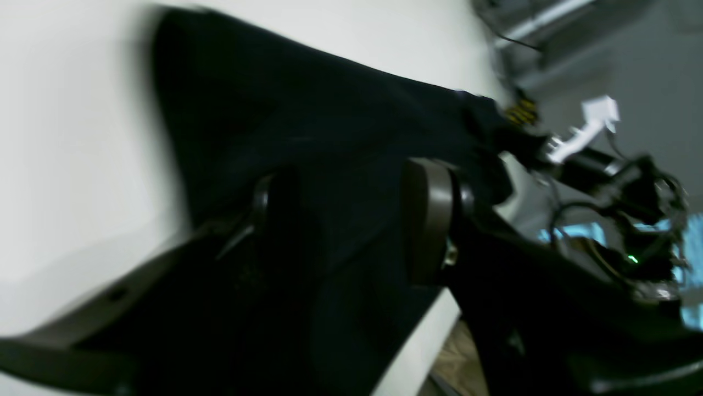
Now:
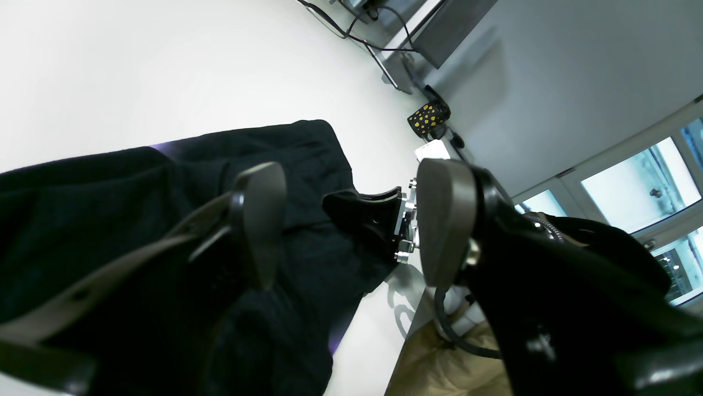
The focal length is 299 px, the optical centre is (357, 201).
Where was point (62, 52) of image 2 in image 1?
out of view
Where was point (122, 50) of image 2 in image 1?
out of view
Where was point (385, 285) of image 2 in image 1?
hidden
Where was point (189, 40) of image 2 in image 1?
out of view
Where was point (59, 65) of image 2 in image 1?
out of view
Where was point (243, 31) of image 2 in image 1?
out of view
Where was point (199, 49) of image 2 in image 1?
out of view
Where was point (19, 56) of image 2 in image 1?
out of view
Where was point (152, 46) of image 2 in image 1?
out of view
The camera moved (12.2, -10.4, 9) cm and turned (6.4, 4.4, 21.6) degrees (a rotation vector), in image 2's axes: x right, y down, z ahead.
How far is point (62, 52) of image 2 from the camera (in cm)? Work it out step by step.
Same point in image 1: out of view, so can't triangulate
Estimated depth ≈ 22.1 cm
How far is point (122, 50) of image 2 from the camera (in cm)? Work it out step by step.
Same point in image 1: out of view, so can't triangulate
Estimated depth ≈ 26.0 cm
